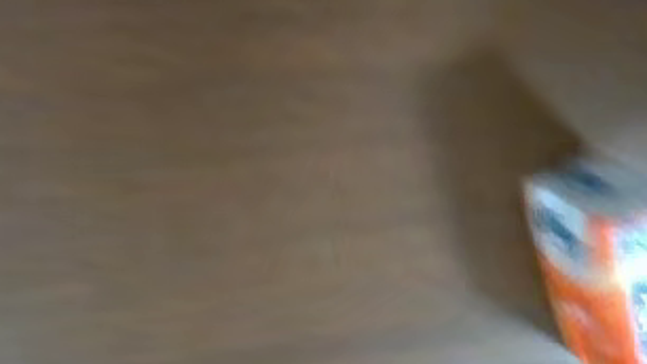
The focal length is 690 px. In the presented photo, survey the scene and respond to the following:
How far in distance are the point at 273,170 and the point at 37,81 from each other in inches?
2.80

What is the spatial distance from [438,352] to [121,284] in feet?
0.359

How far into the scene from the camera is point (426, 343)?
0.234 metres

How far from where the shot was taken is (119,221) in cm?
20.8

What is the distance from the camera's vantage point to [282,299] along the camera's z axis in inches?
8.76

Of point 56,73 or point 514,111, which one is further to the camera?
point 514,111

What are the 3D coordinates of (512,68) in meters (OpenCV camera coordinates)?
(0.058, -0.034, 0.214)

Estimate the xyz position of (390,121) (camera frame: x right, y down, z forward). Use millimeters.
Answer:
(20, -18, 213)

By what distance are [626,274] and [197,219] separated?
0.124m

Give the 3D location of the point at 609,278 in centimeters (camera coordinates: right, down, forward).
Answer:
(7.7, 2.6, 18.1)

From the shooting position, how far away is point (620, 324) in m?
0.186

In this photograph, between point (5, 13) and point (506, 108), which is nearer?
point (5, 13)

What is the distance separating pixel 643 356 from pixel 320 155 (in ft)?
0.360

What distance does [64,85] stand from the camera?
0.197m

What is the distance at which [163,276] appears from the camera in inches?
8.45

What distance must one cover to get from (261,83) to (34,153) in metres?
0.068

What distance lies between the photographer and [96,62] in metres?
0.197

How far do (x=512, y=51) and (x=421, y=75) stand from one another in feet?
0.095

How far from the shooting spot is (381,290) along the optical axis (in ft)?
0.744

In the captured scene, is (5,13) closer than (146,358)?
Yes

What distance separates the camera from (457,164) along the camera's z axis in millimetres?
219
